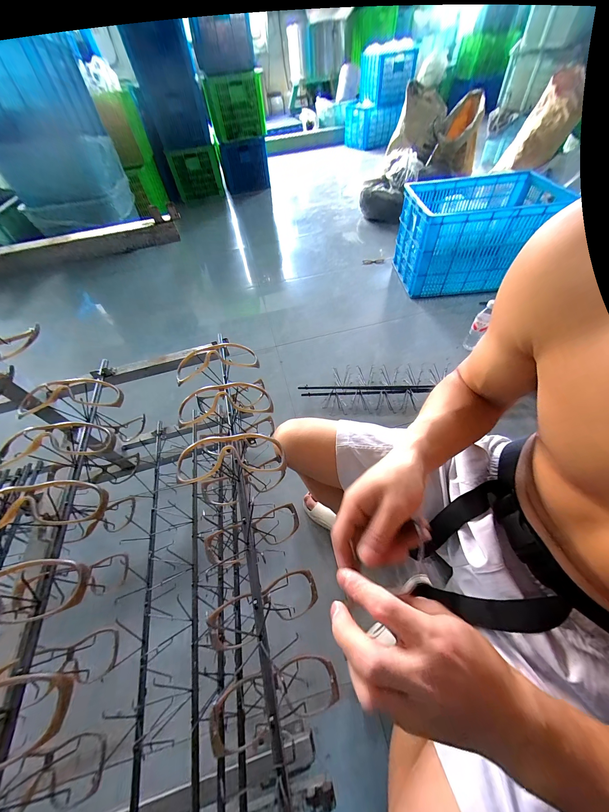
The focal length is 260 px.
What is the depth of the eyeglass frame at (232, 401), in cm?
38.9
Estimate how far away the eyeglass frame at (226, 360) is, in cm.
43.3
